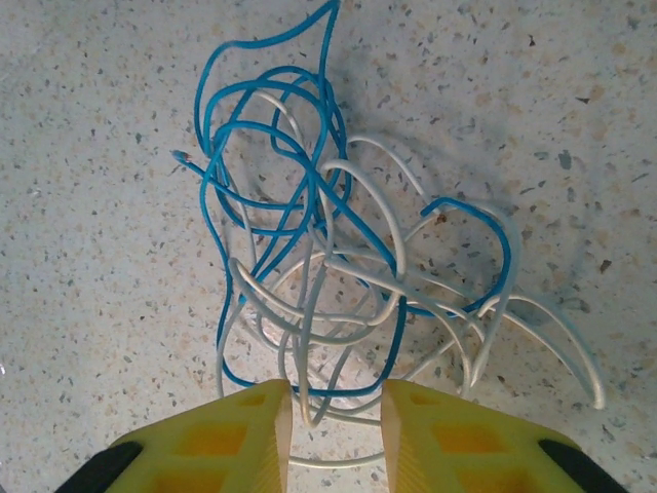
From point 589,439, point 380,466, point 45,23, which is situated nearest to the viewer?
point 589,439

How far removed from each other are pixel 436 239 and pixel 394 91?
0.047m

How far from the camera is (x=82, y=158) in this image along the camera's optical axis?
0.586 ft

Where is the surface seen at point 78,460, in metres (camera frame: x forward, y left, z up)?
(0.180, 0.114, -0.095)

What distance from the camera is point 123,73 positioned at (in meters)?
0.169

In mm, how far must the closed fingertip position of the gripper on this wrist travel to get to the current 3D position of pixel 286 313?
50

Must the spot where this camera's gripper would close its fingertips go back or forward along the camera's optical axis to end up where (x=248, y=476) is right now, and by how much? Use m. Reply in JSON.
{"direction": "back", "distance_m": 0.036}

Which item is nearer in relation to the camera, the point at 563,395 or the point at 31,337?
the point at 563,395

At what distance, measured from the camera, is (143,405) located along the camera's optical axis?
16.5cm

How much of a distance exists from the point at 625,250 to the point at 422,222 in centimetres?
5.2

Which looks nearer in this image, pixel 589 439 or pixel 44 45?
pixel 589 439

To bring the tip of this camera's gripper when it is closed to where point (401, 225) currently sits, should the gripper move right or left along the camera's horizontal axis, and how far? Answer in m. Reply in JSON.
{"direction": "right", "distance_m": 0.021}

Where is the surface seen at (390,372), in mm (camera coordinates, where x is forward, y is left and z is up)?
(120, -18, -36)

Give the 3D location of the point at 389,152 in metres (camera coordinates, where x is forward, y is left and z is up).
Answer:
(0.118, -0.017, 0.029)

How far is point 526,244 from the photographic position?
110mm

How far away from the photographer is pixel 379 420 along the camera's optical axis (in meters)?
0.126

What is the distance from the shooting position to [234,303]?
147mm

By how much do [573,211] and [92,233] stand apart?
183mm

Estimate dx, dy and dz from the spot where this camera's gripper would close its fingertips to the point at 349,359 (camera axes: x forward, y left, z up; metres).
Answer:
(0.037, -0.005, -0.001)

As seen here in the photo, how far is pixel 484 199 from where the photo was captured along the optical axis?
0.374 feet

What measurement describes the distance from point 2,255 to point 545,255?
0.243m

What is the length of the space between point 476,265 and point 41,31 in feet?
0.729

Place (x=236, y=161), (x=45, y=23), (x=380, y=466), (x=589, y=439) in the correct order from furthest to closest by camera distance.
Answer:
(x=45, y=23), (x=236, y=161), (x=380, y=466), (x=589, y=439)

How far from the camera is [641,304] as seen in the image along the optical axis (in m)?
0.100

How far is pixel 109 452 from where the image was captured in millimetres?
62

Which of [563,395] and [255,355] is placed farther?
[255,355]

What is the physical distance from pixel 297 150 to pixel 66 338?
142 millimetres
